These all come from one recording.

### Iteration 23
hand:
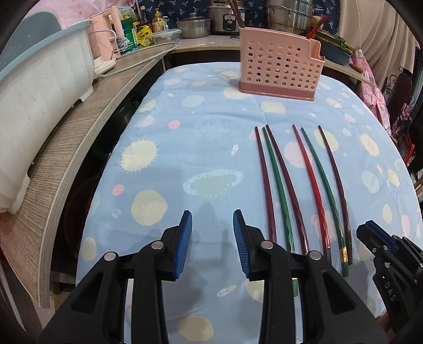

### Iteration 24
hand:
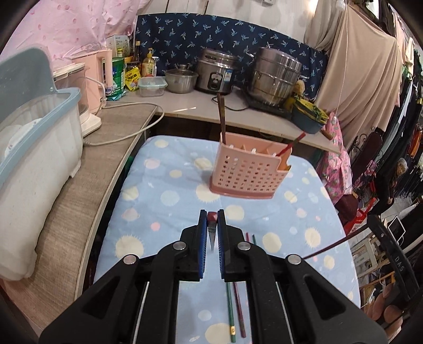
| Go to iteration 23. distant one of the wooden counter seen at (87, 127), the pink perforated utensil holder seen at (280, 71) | pink perforated utensil holder |
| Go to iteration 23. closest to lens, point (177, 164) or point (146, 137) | point (177, 164) |
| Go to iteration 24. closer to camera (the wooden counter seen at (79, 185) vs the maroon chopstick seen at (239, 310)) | maroon chopstick |
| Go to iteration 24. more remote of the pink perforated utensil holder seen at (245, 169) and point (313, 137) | point (313, 137) |
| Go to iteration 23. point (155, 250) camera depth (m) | 0.07 |
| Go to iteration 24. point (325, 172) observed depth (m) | 0.91 |
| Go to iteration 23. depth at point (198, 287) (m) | 0.13 |
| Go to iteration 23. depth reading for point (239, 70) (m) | 0.40 |
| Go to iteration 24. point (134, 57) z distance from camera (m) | 0.76 |
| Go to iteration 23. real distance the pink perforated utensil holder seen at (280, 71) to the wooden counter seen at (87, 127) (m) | 0.36 |
